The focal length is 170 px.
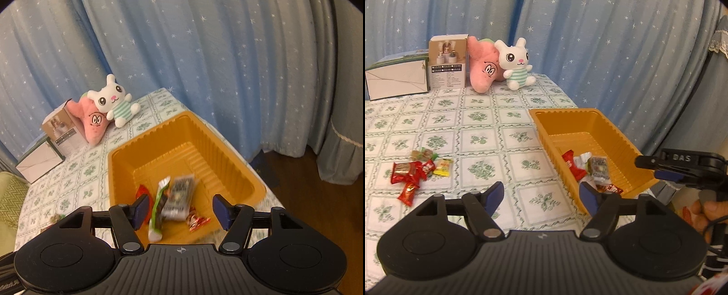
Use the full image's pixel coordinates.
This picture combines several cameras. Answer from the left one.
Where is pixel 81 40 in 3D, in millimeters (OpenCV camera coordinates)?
(-425, -500, 508)

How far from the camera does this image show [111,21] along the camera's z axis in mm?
492

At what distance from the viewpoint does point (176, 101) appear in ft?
1.906

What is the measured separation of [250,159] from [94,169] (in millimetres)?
1041

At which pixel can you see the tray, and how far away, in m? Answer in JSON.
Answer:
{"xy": [236, 160], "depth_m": 0.239}

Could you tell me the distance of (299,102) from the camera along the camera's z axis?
79.0cm

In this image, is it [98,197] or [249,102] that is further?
[249,102]

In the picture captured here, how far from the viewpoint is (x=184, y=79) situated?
78.3 cm

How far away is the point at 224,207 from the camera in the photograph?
0.330 feet

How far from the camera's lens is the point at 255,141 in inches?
43.73

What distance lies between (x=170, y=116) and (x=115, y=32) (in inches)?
18.34

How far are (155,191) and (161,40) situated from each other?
67.5 cm

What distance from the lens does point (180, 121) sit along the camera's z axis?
384mm

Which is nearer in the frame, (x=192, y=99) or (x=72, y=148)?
(x=72, y=148)

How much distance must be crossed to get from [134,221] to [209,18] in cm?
79.7

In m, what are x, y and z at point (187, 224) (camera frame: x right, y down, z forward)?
(0.011, 0.105, 0.252)

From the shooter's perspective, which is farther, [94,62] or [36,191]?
[94,62]

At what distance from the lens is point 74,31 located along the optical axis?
0.466m
